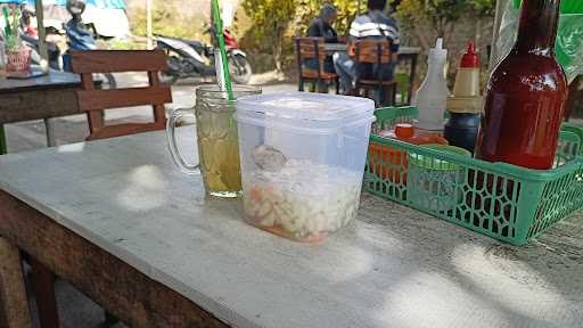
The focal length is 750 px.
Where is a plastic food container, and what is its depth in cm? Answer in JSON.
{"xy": [302, 161], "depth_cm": 92.4}
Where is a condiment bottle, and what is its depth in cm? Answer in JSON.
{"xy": [465, 104], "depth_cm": 110.8}
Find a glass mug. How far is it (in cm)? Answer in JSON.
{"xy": [213, 140], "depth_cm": 106.7}
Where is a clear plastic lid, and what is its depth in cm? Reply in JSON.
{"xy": [305, 106], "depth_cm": 94.2}
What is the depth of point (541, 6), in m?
0.927
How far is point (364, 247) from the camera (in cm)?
94.0
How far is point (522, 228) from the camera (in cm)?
94.1
